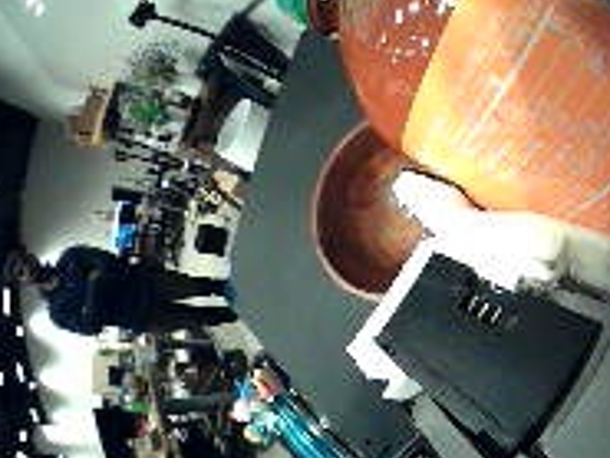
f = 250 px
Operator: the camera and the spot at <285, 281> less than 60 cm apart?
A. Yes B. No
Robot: A
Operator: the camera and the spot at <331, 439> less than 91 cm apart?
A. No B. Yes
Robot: B
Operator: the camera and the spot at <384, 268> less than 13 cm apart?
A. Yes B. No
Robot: B
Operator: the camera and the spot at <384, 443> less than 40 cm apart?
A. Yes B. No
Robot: A
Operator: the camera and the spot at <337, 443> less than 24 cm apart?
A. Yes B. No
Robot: B
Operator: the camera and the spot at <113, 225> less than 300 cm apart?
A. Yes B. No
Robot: B
